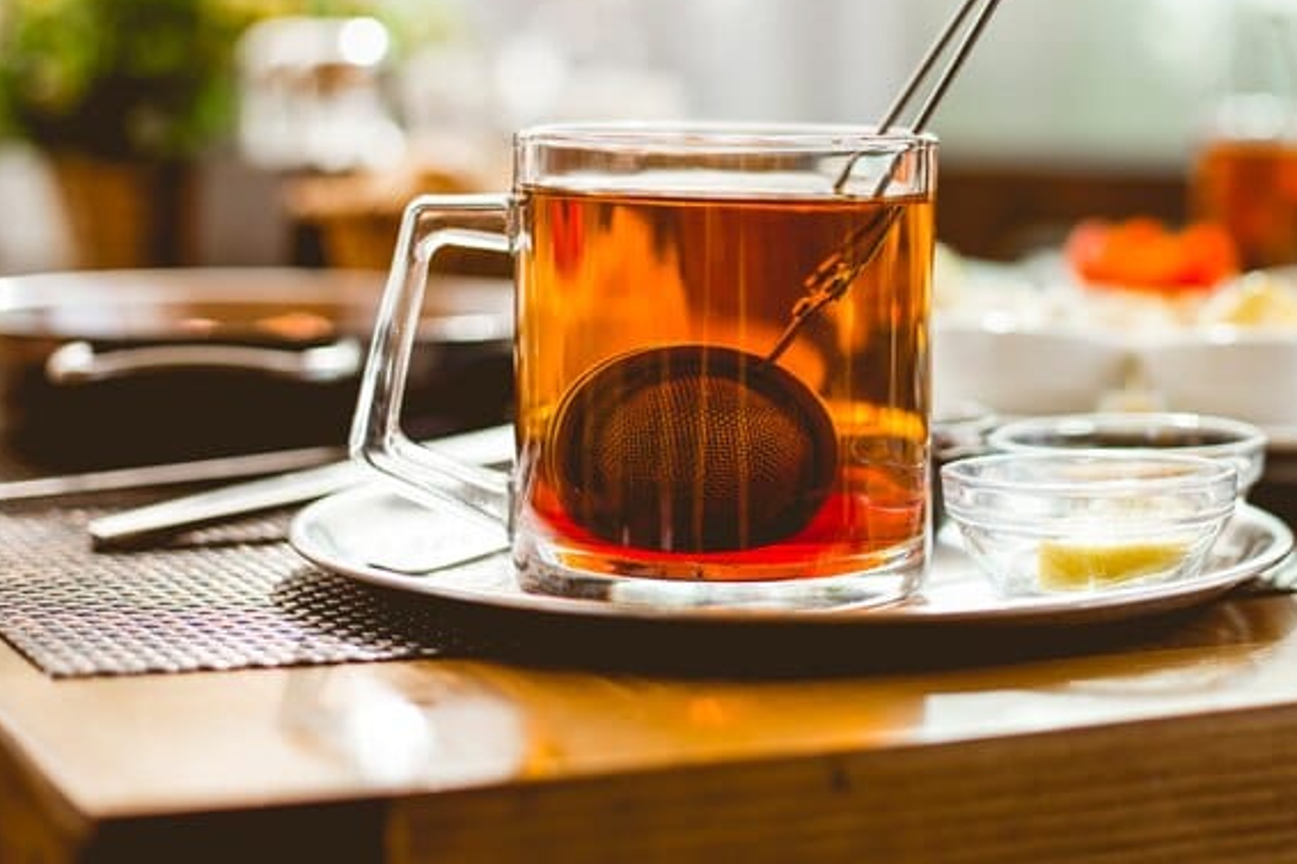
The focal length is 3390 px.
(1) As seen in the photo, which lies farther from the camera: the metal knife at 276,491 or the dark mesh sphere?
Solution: metal knife
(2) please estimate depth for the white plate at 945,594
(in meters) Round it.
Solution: 0.66
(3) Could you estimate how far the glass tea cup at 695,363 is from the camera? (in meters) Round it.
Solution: 0.64
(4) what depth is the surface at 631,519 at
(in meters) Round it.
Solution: 0.64
